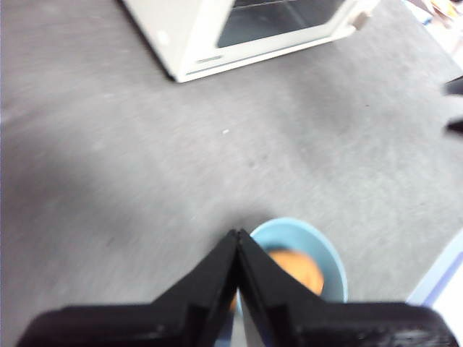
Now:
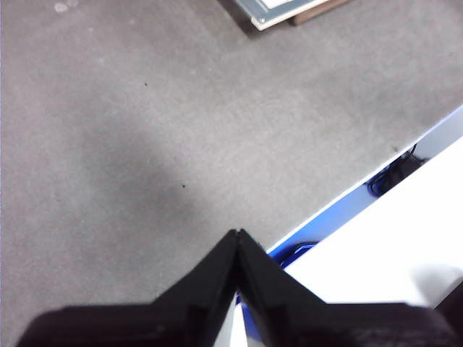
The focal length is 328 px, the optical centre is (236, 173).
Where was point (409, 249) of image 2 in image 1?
out of view
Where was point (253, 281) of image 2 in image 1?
on the gripper
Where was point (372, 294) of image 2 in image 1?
out of view
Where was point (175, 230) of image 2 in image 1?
out of view
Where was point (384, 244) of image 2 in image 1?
out of view
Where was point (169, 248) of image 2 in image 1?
out of view
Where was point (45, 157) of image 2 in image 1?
out of view
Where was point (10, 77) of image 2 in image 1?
out of view
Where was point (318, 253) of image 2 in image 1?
out of view
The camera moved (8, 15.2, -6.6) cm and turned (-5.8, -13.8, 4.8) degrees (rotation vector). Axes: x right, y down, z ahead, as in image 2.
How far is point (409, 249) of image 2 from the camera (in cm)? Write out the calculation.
Same point in image 1: out of view, so can't triangulate
Depth: about 37.4 cm
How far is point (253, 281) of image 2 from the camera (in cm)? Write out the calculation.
Same point in image 1: it moves with the camera, so can't triangulate
Depth: about 9.0 cm
